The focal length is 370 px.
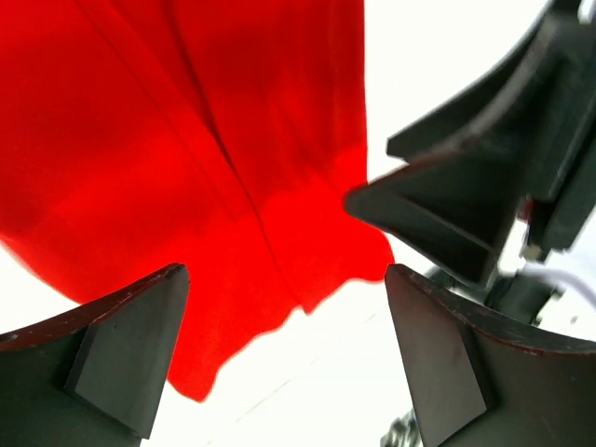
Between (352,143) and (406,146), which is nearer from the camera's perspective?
(406,146)

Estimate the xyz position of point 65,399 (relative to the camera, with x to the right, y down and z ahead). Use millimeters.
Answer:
(-47, 34, 72)

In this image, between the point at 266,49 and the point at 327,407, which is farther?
the point at 327,407

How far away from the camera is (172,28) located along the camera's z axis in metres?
0.156

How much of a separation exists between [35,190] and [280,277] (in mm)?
181

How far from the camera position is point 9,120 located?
5.36 inches

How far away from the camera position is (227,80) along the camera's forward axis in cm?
18.7

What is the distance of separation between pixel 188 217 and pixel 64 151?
2.90 inches

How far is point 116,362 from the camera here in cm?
9.2

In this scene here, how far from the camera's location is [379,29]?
0.777 ft

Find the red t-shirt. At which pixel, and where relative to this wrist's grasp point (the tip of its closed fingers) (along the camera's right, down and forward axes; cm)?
[186,140], offset (-5.3, -6.2, 4.0)

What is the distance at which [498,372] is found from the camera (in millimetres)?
66

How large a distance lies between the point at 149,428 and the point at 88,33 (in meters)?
0.143

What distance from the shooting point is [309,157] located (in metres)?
0.251

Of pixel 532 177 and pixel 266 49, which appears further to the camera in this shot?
pixel 266 49

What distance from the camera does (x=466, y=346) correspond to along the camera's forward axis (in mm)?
79

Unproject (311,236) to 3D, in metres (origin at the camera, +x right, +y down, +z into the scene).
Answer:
(0.009, 0.006, 0.297)

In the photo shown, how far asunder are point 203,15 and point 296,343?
1.008ft
